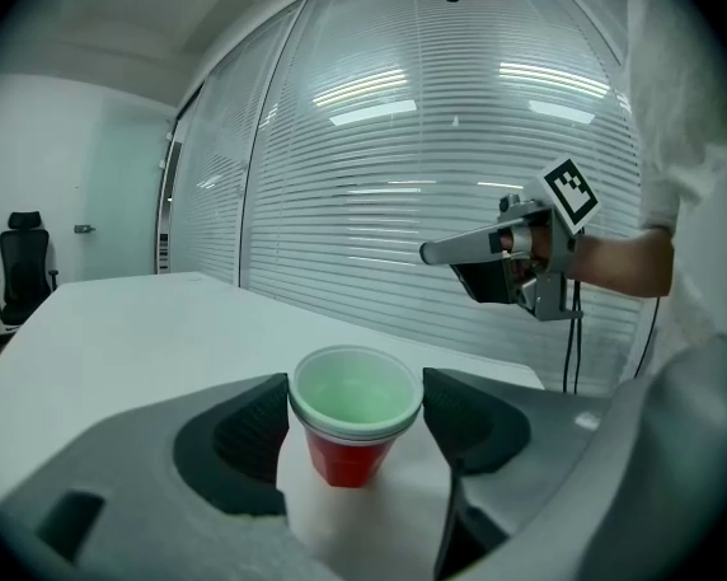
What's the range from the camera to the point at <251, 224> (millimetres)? 555 millimetres
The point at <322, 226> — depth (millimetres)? 454 millimetres
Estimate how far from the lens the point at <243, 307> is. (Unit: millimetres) 431 millimetres
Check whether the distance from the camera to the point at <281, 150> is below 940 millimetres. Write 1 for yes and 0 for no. 1
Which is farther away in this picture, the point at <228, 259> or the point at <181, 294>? The point at <228, 259>
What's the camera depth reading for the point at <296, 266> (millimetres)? 495 millimetres
